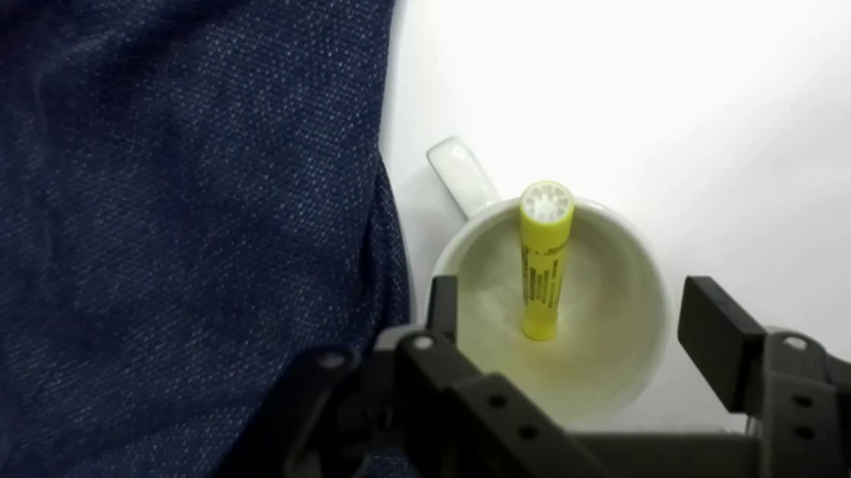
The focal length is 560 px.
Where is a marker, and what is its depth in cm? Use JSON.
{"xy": [544, 270], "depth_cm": 21.4}
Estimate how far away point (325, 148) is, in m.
0.253
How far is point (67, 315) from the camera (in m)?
0.294
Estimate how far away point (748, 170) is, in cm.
27.7
